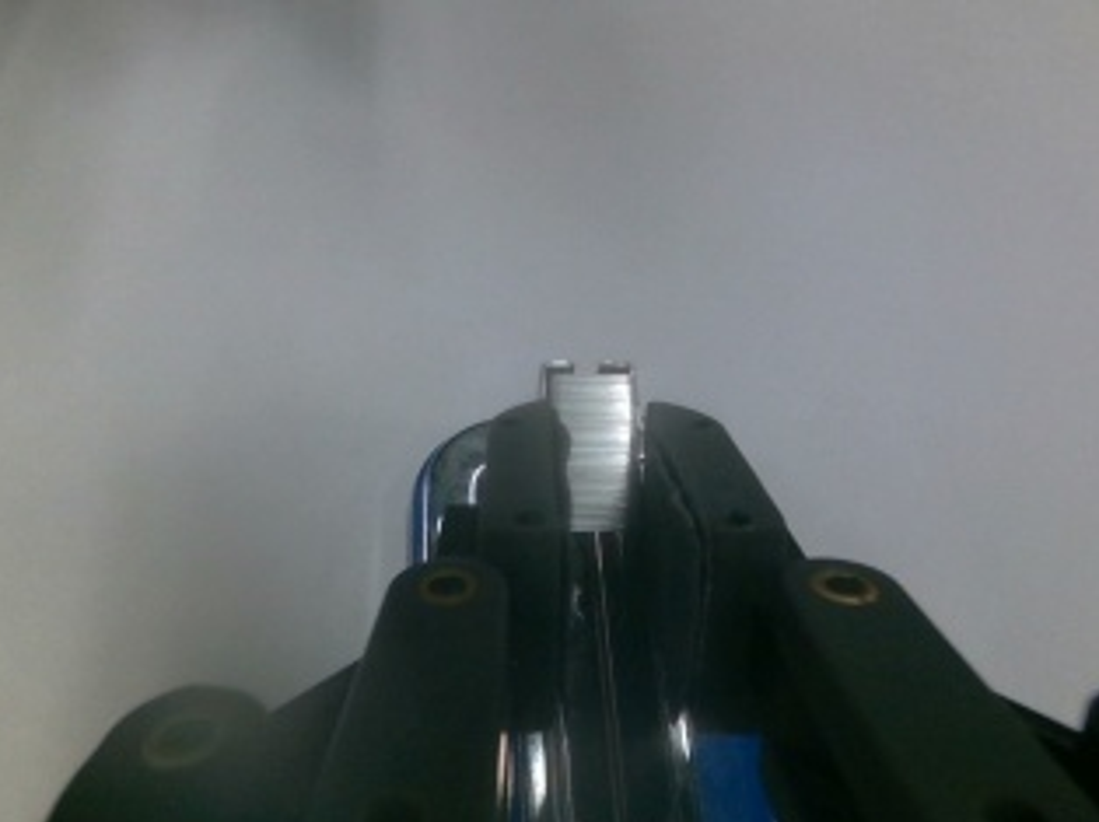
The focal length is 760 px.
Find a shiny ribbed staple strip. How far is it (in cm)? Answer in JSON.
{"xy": [589, 397], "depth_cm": 9.6}
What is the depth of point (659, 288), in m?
0.18
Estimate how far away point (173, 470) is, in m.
0.15
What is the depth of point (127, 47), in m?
0.22
